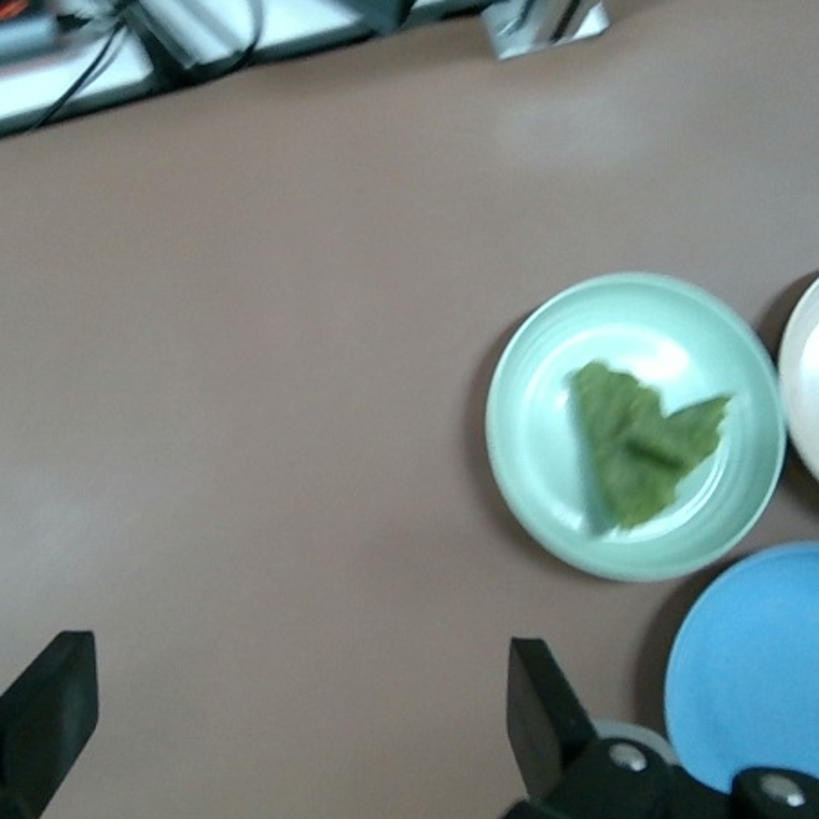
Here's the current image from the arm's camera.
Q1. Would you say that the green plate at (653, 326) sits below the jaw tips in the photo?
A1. No.

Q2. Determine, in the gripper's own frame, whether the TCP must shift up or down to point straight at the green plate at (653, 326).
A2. Up.

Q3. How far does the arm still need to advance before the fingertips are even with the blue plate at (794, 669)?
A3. 28.8 cm.

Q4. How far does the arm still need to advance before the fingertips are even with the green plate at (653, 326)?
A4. 33.2 cm.

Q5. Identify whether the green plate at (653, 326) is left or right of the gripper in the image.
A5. Right.

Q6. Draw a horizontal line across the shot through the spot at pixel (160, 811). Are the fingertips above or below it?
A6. Above.

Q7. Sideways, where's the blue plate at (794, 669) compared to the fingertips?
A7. Right 30.8 cm.

